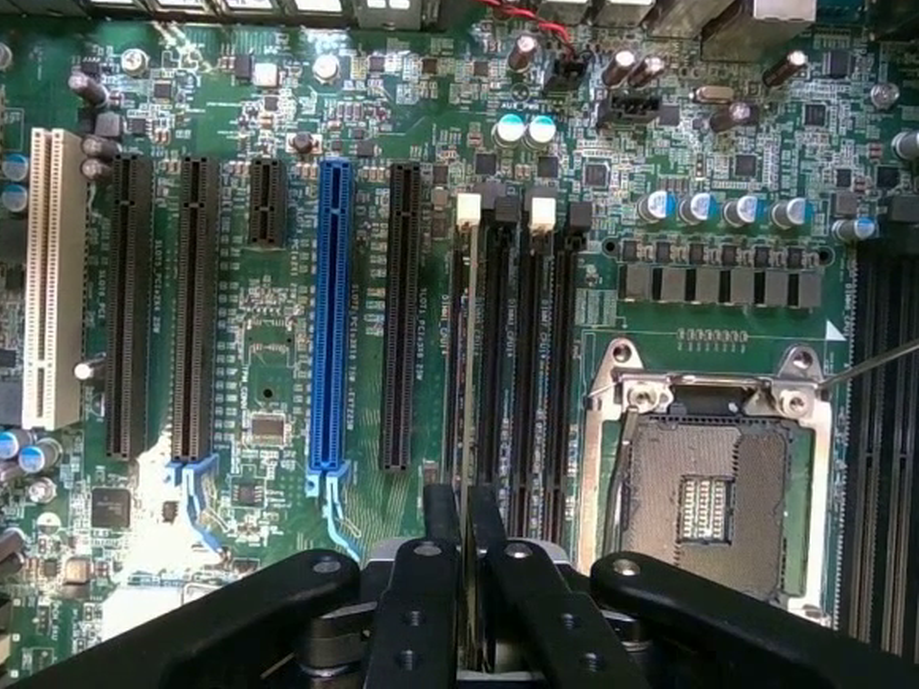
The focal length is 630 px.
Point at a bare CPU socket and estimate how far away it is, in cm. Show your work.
Pixel: (704, 485)
Endpoints: (581, 470), (830, 481)
Size in the image = sqrt((830 - 581)**2 + (481 - 470)**2) = 249 px
Real size ~ 7.7 cm
Distance = focal length * real size / size in the image = 630 * 7.7 / 249 = 19.5 cm
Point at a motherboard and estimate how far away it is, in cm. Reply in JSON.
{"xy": [270, 119], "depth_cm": 18.9}
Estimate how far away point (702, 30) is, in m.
0.184
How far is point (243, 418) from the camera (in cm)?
19.1
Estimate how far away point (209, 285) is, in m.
0.185
